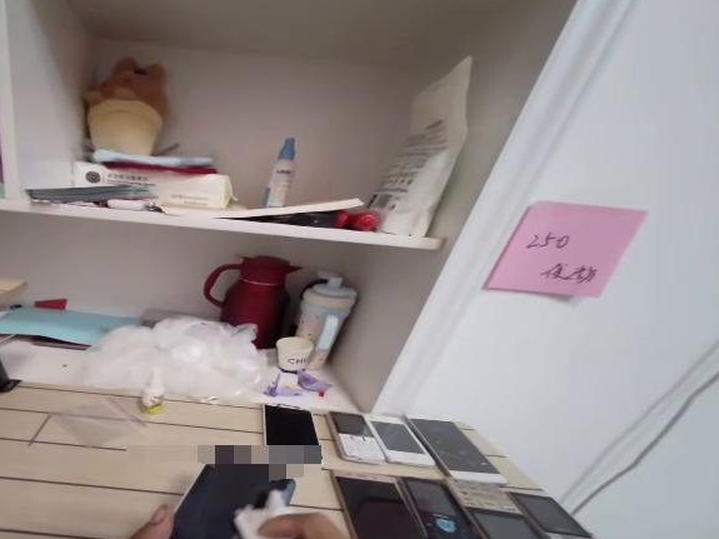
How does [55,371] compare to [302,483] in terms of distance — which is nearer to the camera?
[302,483]

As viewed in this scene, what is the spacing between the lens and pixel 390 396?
0.641 metres

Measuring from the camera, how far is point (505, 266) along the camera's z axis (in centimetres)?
61.5

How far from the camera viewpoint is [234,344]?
65.1 cm

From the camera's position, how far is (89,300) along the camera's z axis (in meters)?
0.791

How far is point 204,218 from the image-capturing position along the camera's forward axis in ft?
1.608

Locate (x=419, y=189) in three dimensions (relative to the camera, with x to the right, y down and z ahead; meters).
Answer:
(0.064, -0.126, 0.592)

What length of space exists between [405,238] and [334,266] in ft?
1.171

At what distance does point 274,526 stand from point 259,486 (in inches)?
1.46

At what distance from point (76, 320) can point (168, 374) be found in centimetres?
34.7

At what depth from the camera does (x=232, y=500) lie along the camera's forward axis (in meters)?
0.250

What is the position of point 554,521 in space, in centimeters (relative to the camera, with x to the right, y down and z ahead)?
(19.7, 34.8, 46.6)

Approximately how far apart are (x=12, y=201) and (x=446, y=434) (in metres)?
0.726

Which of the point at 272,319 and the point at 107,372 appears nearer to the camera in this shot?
the point at 107,372

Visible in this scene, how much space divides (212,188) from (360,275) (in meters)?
0.365

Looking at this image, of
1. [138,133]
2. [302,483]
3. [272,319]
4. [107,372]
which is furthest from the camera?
[272,319]

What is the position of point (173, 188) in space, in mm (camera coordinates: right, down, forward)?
(-295, -187, 642)

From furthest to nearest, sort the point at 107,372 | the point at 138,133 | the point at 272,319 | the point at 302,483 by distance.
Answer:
the point at 272,319 → the point at 138,133 → the point at 107,372 → the point at 302,483

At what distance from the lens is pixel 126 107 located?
0.610 meters

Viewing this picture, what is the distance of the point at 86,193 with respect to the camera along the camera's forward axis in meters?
0.463

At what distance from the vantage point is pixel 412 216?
0.600 meters

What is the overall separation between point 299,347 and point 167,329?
253mm

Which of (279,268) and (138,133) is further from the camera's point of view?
(279,268)
